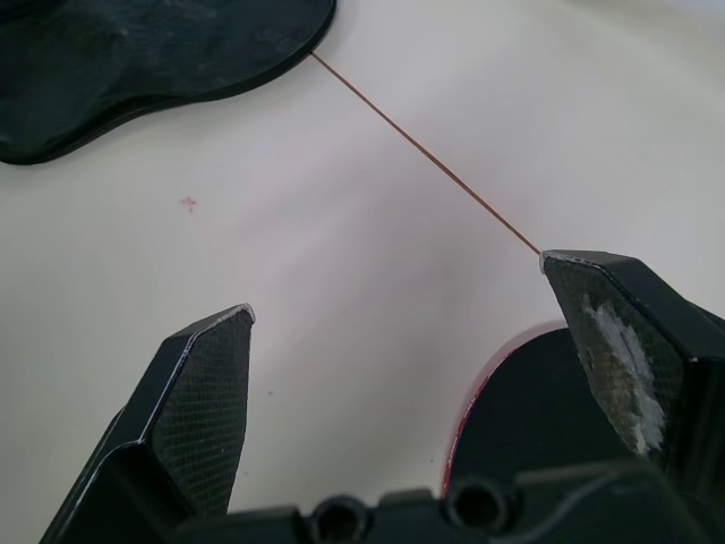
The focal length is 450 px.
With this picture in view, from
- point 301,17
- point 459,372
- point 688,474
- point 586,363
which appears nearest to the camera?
point 688,474

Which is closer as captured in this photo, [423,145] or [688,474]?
[688,474]

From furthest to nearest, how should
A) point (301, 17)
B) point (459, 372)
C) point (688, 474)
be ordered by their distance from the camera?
point (301, 17)
point (459, 372)
point (688, 474)

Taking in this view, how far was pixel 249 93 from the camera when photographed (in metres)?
0.290

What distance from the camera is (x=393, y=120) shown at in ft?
0.972

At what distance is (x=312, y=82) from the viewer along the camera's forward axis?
0.988ft

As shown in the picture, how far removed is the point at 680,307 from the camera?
6.4 centimetres

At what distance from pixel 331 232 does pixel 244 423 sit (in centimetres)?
17.4

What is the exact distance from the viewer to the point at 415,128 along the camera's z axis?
0.295 meters

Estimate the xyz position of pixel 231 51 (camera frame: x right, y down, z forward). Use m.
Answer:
(-0.084, -0.148, 0.299)

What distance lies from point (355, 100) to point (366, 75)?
0.025 metres

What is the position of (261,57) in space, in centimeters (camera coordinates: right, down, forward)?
(-6.5, -14.5, 30.0)

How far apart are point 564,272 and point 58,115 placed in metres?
0.299

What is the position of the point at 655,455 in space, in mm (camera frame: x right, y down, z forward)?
(44, 27, 65)

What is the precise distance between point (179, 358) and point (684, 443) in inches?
2.94

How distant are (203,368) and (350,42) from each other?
0.997ft

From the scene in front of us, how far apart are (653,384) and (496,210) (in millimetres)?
226

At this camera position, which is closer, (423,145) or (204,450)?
(204,450)

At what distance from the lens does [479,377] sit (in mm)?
237

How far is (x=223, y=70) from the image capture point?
293 millimetres

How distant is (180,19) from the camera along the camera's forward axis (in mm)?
301

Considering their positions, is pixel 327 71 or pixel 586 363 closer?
pixel 586 363

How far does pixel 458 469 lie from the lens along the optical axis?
216 mm
